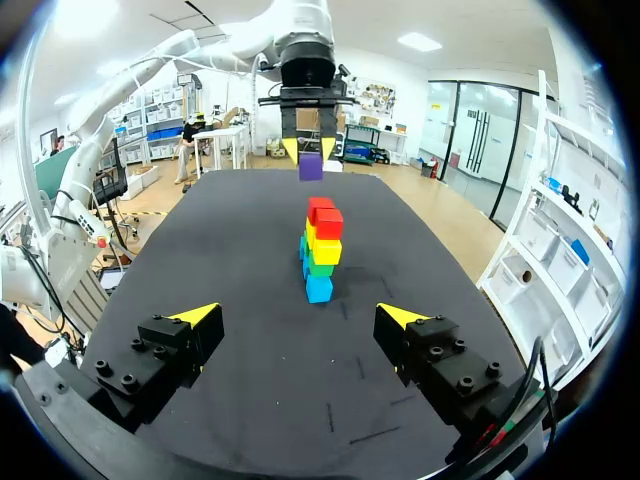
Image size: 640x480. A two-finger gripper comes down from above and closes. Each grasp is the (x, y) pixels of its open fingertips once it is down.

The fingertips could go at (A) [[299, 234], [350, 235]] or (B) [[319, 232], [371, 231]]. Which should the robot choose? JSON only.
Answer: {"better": "A", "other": "finger_hits_object"}

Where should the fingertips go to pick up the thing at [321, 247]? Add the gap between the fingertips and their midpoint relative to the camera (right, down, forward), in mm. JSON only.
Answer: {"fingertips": [[305, 233], [344, 234]], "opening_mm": 53, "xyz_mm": [26, 2, 276]}

